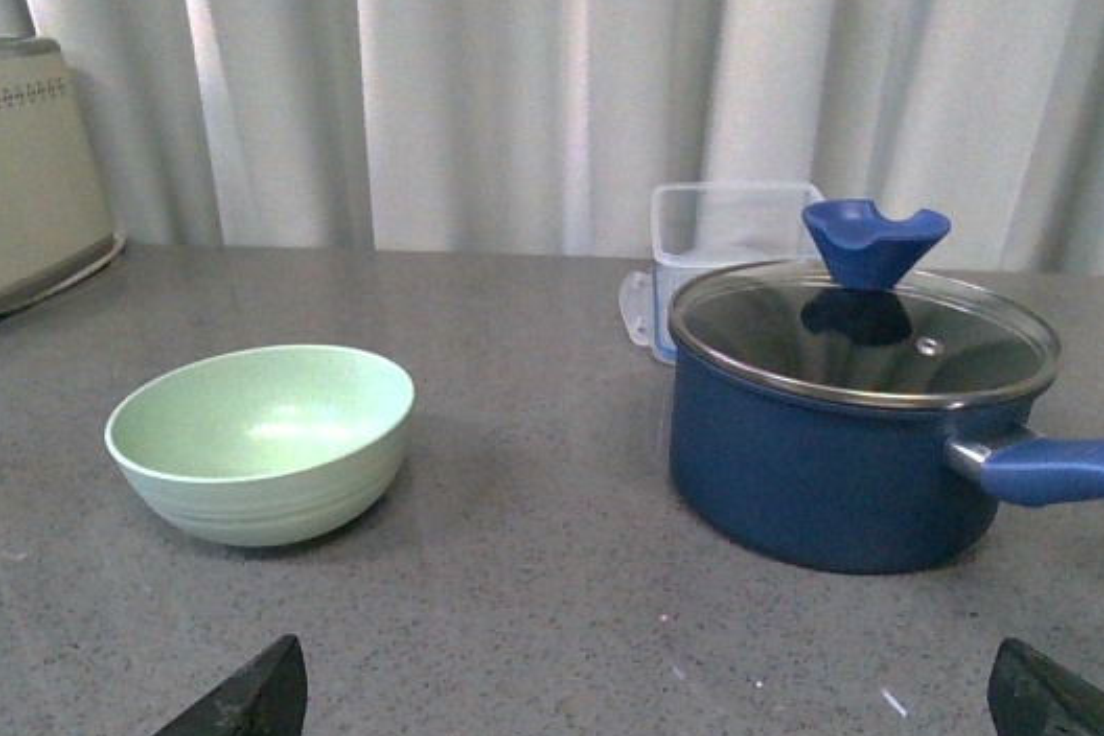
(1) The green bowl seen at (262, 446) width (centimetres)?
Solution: 12.7 centimeters
